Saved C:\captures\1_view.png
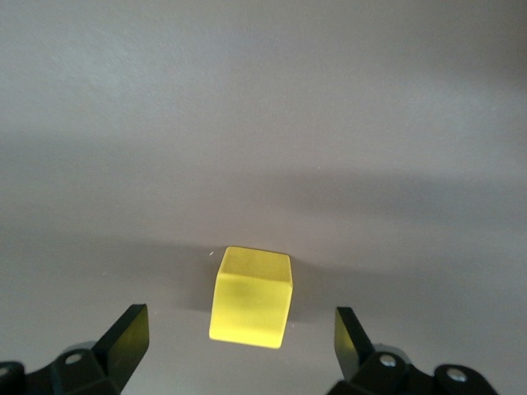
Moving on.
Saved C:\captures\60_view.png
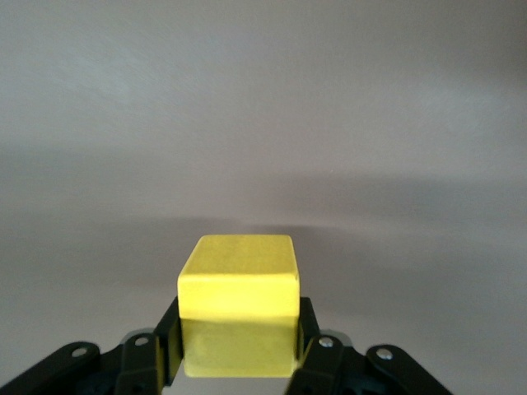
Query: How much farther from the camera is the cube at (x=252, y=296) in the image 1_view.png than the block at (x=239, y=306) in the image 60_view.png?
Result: 3.0 in
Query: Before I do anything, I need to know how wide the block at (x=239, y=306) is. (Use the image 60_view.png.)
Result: approximately 1.9 in
